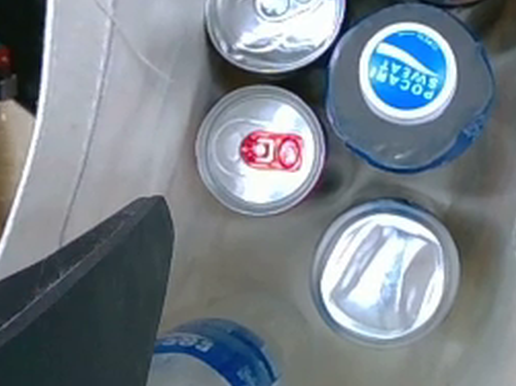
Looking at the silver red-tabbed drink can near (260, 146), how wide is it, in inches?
2.0 in

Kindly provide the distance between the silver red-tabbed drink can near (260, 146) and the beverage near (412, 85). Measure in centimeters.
9.8 cm

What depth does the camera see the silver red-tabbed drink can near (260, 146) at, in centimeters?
32.1 cm

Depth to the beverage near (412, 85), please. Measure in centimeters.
24.5 cm

